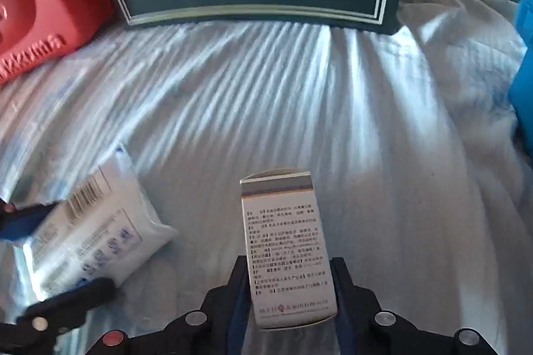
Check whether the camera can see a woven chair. No.
